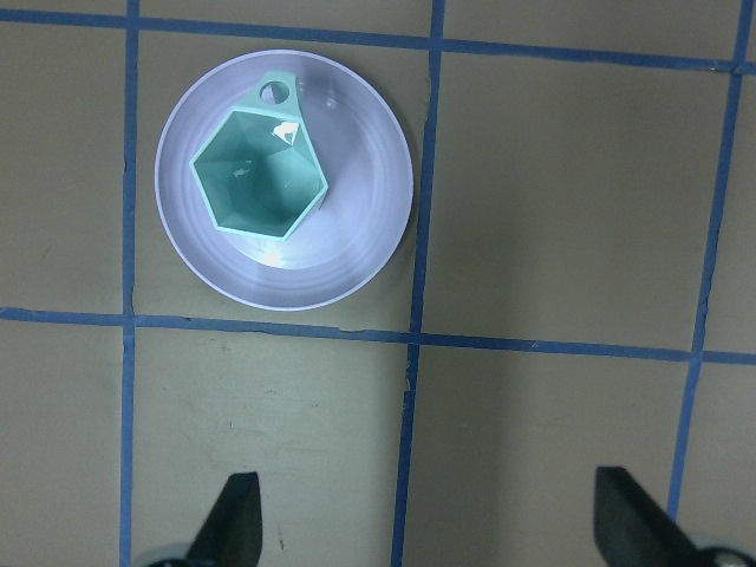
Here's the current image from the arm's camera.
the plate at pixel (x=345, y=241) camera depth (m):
0.45
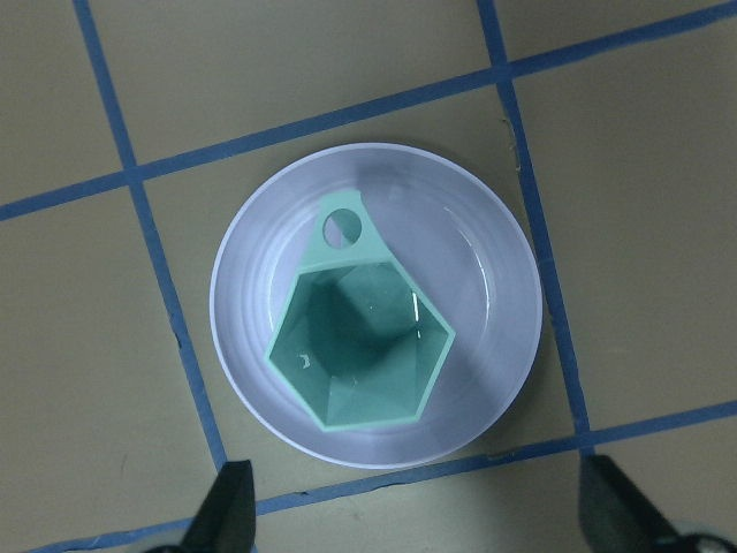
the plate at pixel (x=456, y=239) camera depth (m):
0.33
